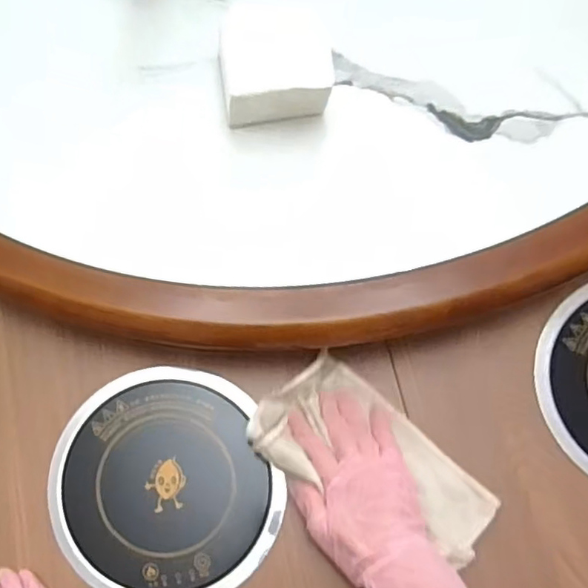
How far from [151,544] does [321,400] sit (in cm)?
20.5

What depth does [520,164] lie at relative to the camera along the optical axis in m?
0.554

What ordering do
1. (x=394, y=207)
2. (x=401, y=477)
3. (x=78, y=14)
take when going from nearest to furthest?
(x=401, y=477)
(x=394, y=207)
(x=78, y=14)

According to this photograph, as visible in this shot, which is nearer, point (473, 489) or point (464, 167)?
point (473, 489)

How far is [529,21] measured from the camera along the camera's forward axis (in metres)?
0.634

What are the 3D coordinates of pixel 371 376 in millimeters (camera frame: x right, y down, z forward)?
(72, 80, 549)

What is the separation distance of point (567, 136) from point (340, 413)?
31.4 cm

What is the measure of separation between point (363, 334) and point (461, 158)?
181 mm

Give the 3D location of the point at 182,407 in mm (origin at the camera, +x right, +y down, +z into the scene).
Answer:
(-107, 109, 528)

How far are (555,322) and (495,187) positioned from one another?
0.140 meters

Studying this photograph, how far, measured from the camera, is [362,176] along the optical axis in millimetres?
551

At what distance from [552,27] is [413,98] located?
16.3 cm

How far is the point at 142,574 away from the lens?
47.2cm

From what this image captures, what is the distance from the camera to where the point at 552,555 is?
1.630 feet

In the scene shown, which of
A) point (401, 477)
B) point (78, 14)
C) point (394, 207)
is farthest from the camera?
point (78, 14)

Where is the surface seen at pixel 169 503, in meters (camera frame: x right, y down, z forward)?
(-0.115, 0.194, 0.498)

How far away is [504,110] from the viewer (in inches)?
22.60

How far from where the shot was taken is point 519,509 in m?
0.512

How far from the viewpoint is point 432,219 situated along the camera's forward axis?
0.532 meters

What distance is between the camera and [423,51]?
0.612 m

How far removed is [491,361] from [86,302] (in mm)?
376

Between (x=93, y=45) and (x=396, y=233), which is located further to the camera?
(x=93, y=45)

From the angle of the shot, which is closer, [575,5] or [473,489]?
[473,489]
